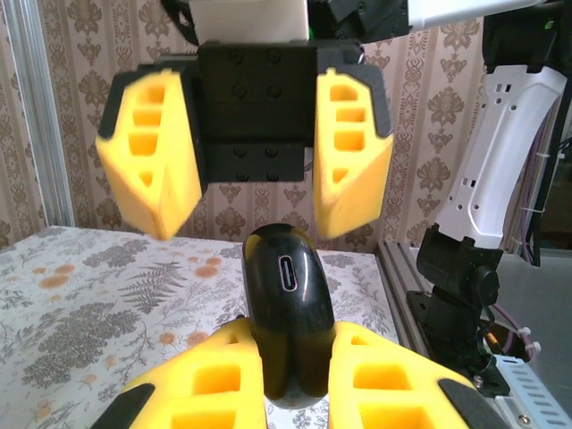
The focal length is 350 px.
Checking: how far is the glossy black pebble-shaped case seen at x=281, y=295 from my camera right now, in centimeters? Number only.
7.6
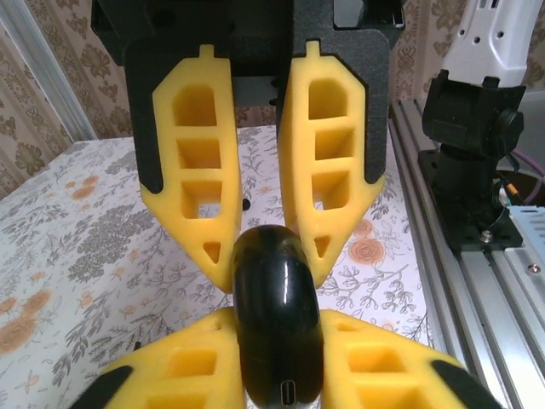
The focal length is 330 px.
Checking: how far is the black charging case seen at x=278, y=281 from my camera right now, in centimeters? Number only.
7.3
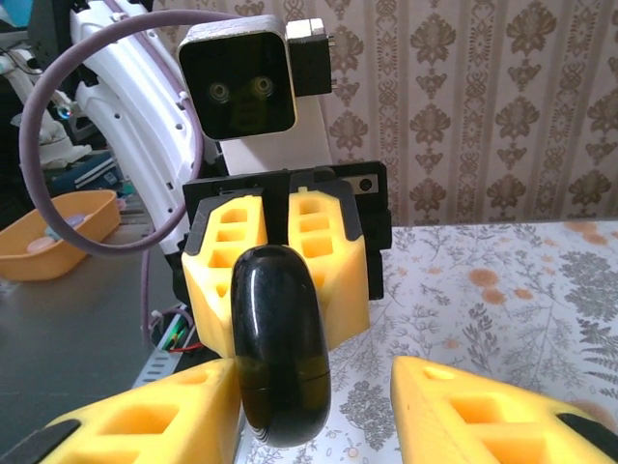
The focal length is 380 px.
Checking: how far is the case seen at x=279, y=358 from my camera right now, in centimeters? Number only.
8.0
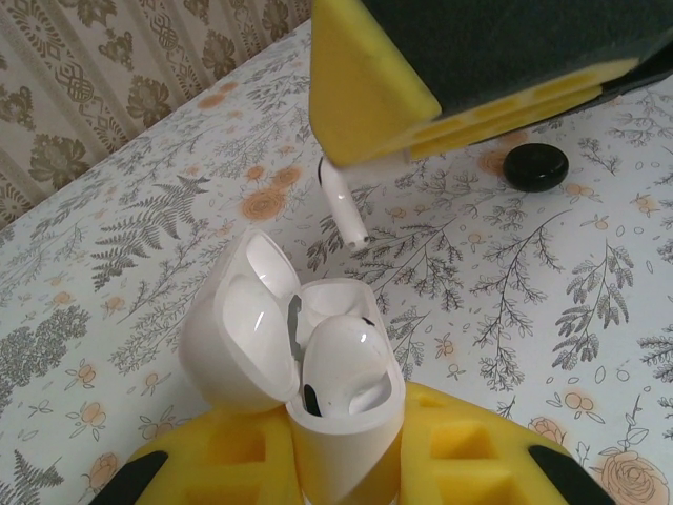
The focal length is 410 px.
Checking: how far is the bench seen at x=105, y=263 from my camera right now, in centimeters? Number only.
37.6
